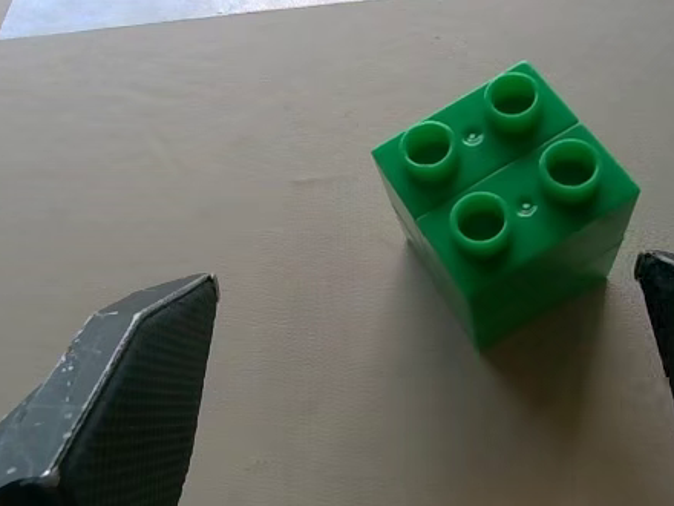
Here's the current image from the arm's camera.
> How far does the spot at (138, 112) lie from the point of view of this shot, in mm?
About 188 millimeters
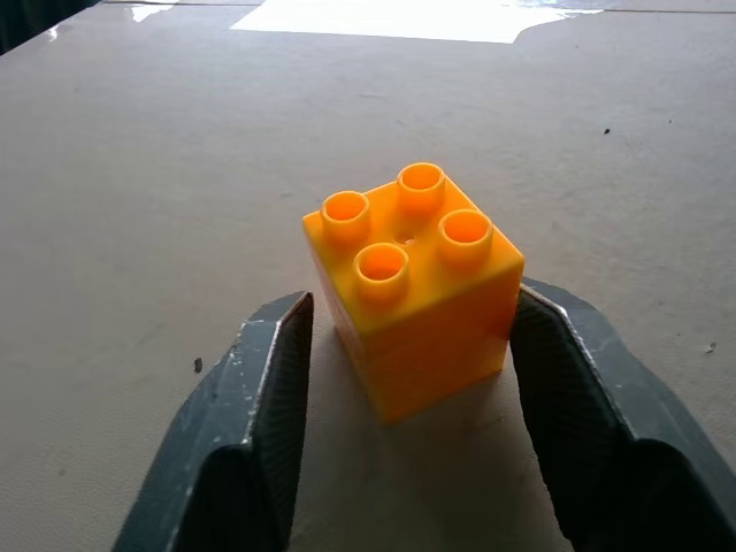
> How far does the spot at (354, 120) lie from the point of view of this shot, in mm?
About 196 millimeters
